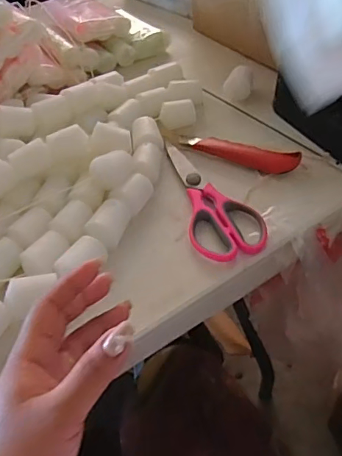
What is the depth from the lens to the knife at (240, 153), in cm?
57.4
